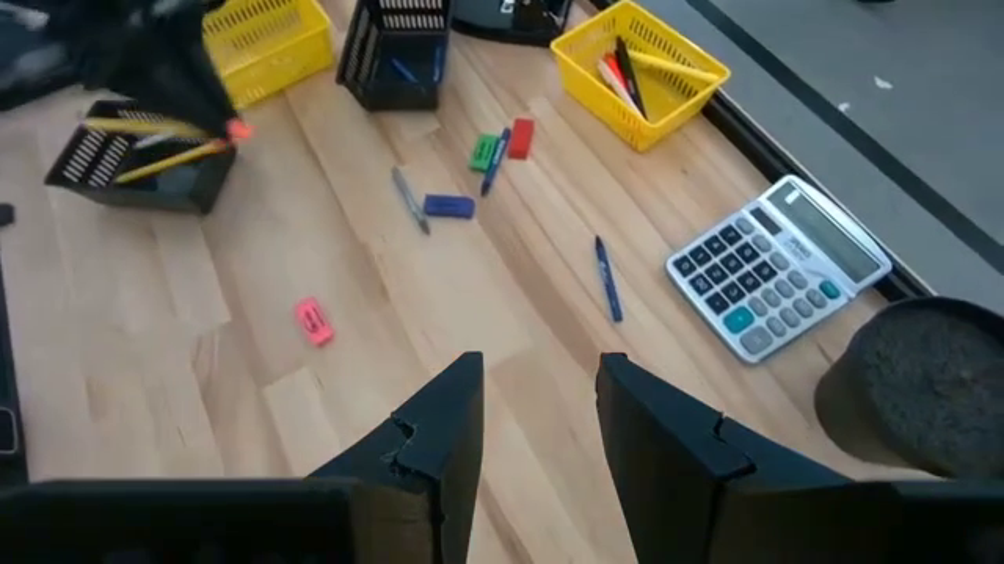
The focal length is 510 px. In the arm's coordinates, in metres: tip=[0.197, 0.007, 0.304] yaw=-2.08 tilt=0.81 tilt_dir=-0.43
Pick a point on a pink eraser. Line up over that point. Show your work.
Pink eraser: pixel (311, 320)
Spot straight below the gripper: (545, 487)
Gap right in the picture ~ -0.209 m
Gap up in the picture ~ 0.142 m
Picture right, in the arm's axes = (cos(yaw), sin(yaw)) = (cos(-2.08), sin(-2.08)) = (-0.487, -0.873)
Picture up, in the arm's axes = (-sin(yaw), cos(yaw)) = (0.873, -0.487)
Move = gap right * picture right + gap up * picture up = -0.209 * (-0.487, -0.873) + 0.142 * (0.873, -0.487) = (0.226, 0.113) m
New position = tip + move = (0.197, 0.007) + (0.226, 0.113) = (0.423, 0.120) m
Distance to move = sqrt(0.226**2 + 0.113**2) = 0.253 m
Lined up before moving (within 0.02 m)? 0.253 >= 0.02, so no
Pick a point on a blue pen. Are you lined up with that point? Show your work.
Blue pen: pixel (601, 249)
Spot straight below the gripper: (545, 487)
Gap right in the picture ~ 0.060 m
Gap up in the picture ~ 0.210 m
Picture right, in the arm's axes = (cos(yaw), sin(yaw)) = (cos(-2.08), sin(-2.08)) = (-0.487, -0.873)
Picture up, in the arm's axes = (-sin(yaw), cos(yaw)) = (0.873, -0.487)
Move = gap right * picture right + gap up * picture up = 0.060 * (-0.487, -0.873) + 0.210 * (0.873, -0.487) = (0.154, -0.155) m
New position = tip + move = (0.197, 0.007) + (0.154, -0.155) = (0.351, -0.148) m
Distance to move = sqrt(0.154**2 + (-0.155)**2) = 0.218 m
Lined up (within 0.02 m)? 0.218 >= 0.02, so no
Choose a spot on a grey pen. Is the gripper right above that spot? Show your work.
Grey pen: pixel (416, 210)
Spot straight below the gripper: (545, 487)
Gap right in the picture ~ -0.120 m
Gap up in the picture ~ 0.260 m
Picture right, in the arm's axes = (cos(yaw), sin(yaw)) = (cos(-2.08), sin(-2.08)) = (-0.487, -0.873)
Picture up, in the arm's axes = (-sin(yaw), cos(yaw)) = (0.873, -0.487)
Move = gap right * picture right + gap up * picture up = -0.120 * (-0.487, -0.873) + 0.260 * (0.873, -0.487) = (0.285, -0.022) m
New position = tip + move = (0.197, 0.007) + (0.285, -0.022) = (0.482, -0.015) m
Distance to move = sqrt(0.285**2 + (-0.022)**2) = 0.286 m
Lined up (within 0.02 m)? 0.286 >= 0.02, so no
